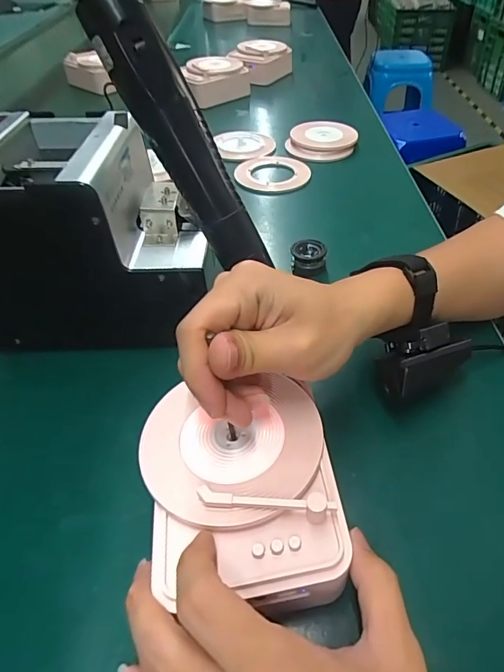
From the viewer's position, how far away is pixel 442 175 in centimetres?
116.7

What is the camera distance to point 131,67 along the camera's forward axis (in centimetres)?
25.5

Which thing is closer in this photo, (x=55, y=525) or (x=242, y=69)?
(x=55, y=525)

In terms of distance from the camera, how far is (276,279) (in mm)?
233

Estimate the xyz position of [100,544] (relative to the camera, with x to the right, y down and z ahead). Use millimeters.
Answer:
(-87, 122, 267)

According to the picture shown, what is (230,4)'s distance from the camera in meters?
1.196

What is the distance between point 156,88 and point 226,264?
116 mm

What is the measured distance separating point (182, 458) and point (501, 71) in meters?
2.860

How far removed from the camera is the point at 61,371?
36.9cm

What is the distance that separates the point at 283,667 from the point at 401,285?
21.4cm

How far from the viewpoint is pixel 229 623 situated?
16.8 cm

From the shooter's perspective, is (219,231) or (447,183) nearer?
(219,231)

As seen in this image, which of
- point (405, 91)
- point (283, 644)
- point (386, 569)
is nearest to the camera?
point (283, 644)

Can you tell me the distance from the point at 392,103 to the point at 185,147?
1.868 meters

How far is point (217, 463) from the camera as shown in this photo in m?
0.245

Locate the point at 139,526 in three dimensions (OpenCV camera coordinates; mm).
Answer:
(-65, 114, 269)

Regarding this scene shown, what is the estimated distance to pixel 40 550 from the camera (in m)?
0.268

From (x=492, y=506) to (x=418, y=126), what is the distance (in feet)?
4.518

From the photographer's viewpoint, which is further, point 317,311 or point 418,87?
point 418,87

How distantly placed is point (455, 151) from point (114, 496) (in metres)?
1.372

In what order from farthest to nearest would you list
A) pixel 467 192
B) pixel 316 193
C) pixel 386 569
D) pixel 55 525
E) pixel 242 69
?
pixel 467 192 → pixel 242 69 → pixel 316 193 → pixel 55 525 → pixel 386 569

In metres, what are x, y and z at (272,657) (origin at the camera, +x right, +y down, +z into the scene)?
(0.009, 0.120, 0.163)

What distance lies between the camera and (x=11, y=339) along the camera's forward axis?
1.212 ft
